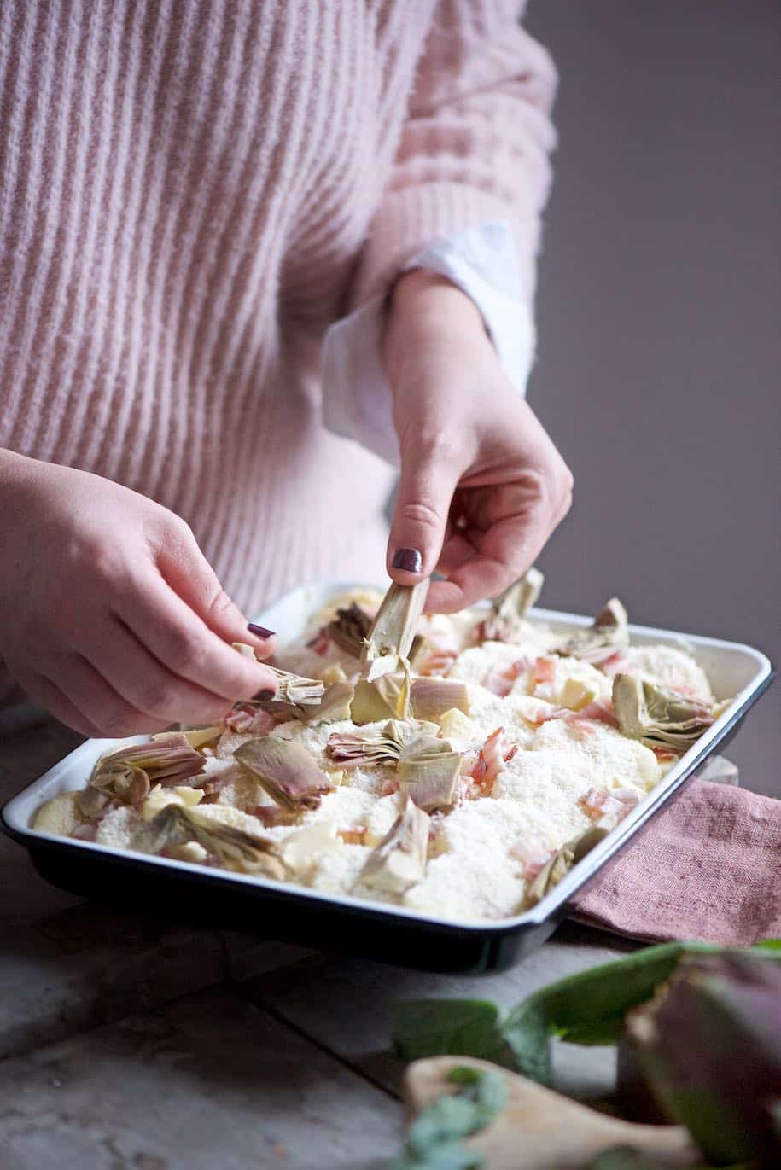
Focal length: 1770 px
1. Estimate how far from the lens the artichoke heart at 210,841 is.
0.642 meters
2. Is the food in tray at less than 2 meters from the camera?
Yes
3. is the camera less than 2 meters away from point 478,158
Yes
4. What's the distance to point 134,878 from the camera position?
0.634 meters
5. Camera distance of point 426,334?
0.879 meters
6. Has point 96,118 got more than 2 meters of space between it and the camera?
No
